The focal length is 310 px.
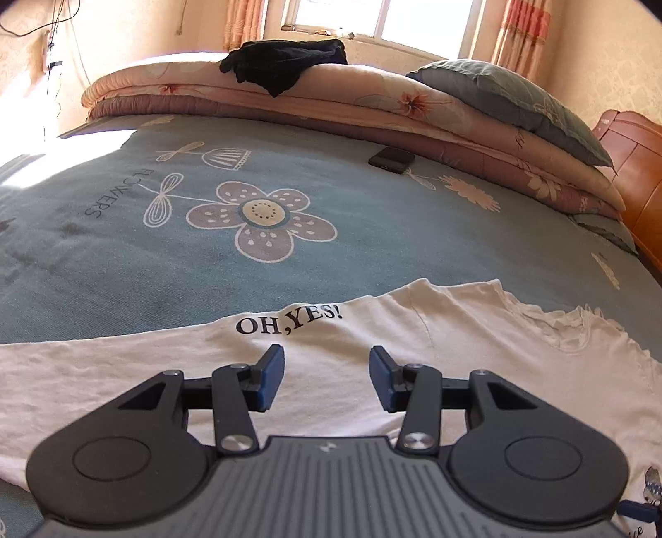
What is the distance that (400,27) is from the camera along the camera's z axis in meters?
1.710

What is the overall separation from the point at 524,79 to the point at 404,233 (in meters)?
0.730

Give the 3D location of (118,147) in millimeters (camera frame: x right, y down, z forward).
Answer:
(-415, -261, 466)

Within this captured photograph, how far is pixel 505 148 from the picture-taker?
2.318 ft

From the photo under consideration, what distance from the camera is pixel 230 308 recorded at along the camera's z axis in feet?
0.793

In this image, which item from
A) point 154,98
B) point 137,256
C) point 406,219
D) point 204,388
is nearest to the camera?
point 204,388

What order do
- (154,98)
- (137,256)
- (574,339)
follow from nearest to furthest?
(137,256)
(574,339)
(154,98)

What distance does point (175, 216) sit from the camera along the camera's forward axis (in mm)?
324

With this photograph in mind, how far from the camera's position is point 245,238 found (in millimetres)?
321

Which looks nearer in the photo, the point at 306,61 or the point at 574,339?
the point at 574,339

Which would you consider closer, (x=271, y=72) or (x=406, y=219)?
(x=406, y=219)

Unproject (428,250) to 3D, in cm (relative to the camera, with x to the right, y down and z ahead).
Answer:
(12.6, -3.6, 37.1)

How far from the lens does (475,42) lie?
160.6 centimetres

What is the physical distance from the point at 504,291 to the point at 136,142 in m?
0.694

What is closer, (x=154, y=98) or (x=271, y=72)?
(x=271, y=72)

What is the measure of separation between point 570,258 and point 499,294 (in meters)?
0.360

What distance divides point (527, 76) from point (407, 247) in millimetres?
2292

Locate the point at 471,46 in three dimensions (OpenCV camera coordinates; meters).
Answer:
(1.100, -1.776, 1.657)

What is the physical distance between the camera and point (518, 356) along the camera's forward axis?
0.841ft

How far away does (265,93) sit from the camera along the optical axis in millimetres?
672

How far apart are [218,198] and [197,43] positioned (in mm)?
2345

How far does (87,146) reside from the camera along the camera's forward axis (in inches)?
18.38

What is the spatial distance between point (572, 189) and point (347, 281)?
37.97 inches
